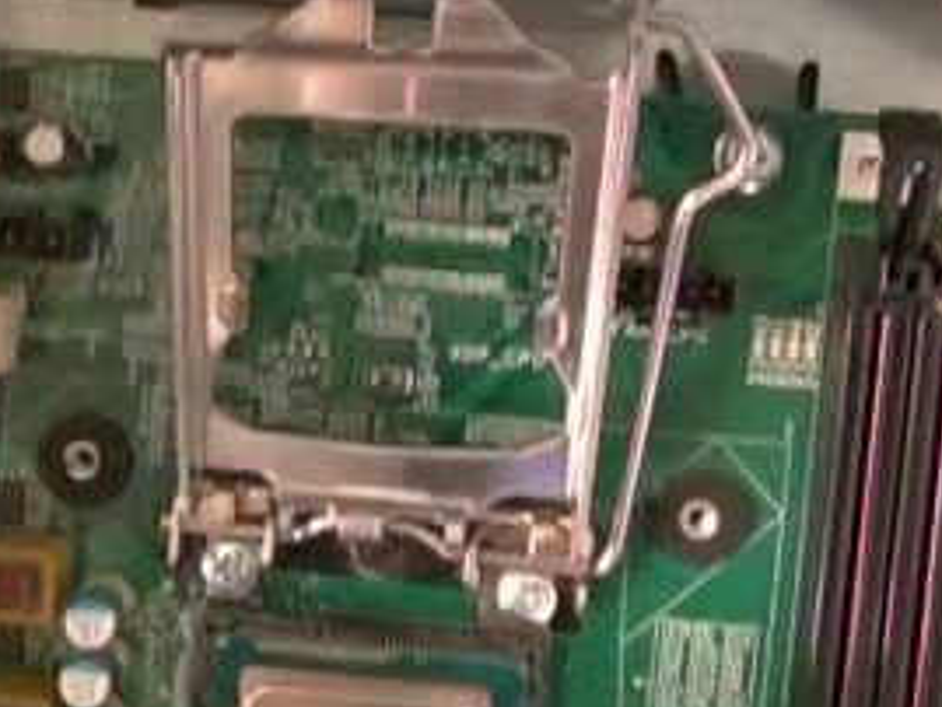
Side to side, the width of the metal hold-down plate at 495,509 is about 4.7 centimeters.
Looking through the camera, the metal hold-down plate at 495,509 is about 16.3 centimeters away.
